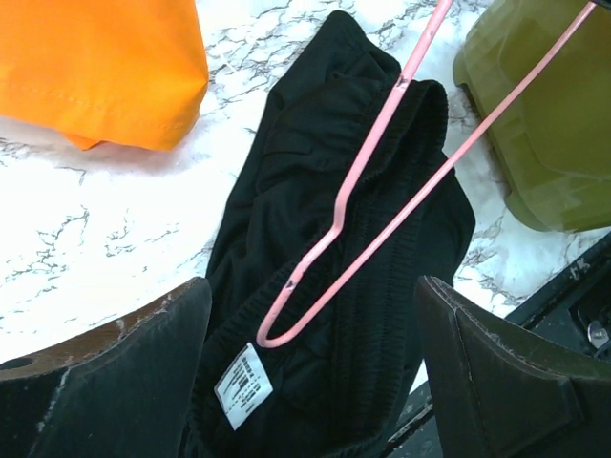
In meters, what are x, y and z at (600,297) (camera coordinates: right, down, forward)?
(0.317, 0.073, 0.416)

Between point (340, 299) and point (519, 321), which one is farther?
point (519, 321)

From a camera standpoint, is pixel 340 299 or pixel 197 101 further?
pixel 340 299

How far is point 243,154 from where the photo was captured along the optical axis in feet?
1.064

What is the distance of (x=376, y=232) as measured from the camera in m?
0.291

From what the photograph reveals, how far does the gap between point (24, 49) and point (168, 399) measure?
18.1 centimetres

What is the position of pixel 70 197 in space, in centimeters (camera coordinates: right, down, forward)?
(-15.0, -2.0, 27.4)

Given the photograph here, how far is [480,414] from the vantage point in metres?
0.084

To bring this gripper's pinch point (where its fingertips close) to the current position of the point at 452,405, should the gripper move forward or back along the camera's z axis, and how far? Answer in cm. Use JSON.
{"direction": "back", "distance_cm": 4.6}

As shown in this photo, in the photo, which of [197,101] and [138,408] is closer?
[138,408]

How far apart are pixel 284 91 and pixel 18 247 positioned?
212mm

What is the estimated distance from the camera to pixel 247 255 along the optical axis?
0.257m

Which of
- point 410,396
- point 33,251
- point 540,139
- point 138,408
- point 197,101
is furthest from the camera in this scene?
point 540,139

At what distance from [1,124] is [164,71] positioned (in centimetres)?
13.2

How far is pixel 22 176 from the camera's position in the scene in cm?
26.8

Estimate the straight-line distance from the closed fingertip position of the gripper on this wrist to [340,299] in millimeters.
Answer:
134

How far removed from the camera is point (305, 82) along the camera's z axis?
0.336 m

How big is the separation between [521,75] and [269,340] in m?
0.309

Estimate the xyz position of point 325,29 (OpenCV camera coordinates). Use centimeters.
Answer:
(1.7, -17.2, 35.5)

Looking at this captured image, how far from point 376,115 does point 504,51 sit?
0.169 metres

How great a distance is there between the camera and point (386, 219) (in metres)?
0.291

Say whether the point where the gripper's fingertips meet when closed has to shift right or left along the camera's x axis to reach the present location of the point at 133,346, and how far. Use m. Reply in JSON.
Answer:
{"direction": "left", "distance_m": 0.041}

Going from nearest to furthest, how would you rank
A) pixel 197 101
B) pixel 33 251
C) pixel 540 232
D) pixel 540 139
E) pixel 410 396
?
pixel 197 101 → pixel 33 251 → pixel 410 396 → pixel 540 139 → pixel 540 232

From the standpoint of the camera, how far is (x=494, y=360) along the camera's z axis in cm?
7.7

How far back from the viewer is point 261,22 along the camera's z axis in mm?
362

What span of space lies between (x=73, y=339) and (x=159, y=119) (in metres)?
0.173

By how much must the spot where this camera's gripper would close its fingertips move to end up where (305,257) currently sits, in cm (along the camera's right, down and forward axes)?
(-0.3, -0.3, 11.0)
